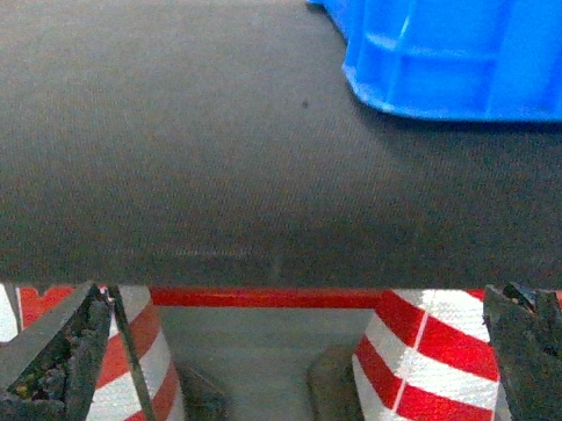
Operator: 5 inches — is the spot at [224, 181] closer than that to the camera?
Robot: nope
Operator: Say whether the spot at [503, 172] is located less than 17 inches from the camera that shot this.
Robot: yep
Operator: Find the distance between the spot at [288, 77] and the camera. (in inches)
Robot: I'd estimate 10.6 inches.
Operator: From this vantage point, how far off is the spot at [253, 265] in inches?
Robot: I'd estimate 7.5 inches.
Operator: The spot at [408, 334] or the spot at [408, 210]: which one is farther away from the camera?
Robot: That would be the spot at [408, 334].
